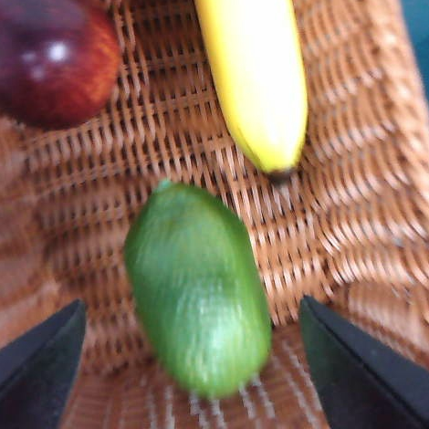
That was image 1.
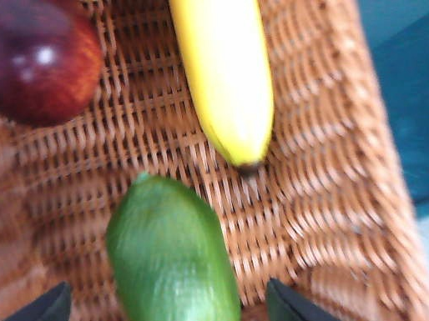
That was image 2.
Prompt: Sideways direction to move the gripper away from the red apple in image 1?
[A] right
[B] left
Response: A

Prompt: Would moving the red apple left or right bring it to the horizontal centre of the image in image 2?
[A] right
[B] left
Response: A

